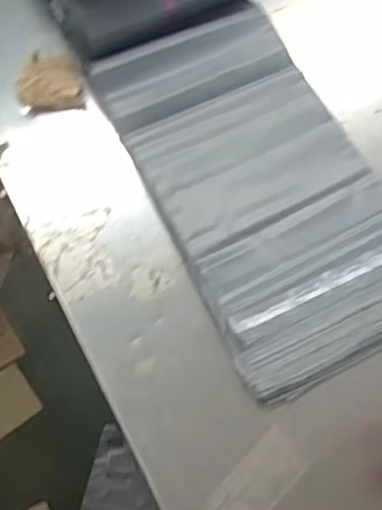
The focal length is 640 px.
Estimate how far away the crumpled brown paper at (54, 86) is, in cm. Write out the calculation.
Endpoints: (15, 82), (84, 82)
True span ≈ 8.2 cm
Span in pixels = 84 - 15 = 69 px
Depth = focal length · true span / span in pixels = 640 · 8.2 / 69 = 76.1 cm
